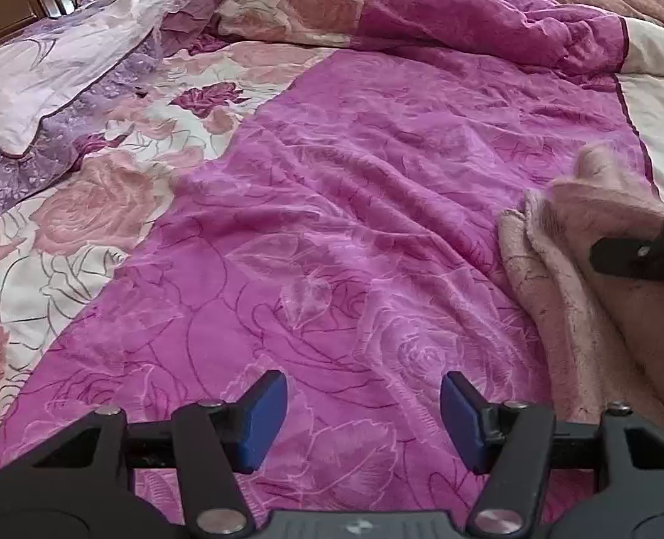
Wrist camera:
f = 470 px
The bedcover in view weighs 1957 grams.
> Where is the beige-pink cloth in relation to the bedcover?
The beige-pink cloth is on top of the bedcover.
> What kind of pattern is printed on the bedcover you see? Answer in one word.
Floral
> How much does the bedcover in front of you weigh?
1957 grams
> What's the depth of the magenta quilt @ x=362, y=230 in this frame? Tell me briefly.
The camera is separated from the magenta quilt @ x=362, y=230 by 32 centimetres.
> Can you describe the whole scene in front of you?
I'm looking down at a bed spread with a magenta and cream bedcover, with lilac and white fabric at the upper left. A soft, beige-pink piece of cloth is bunched up on the right. My dark gripper fingers with blue tips are open along the bottom of the view.
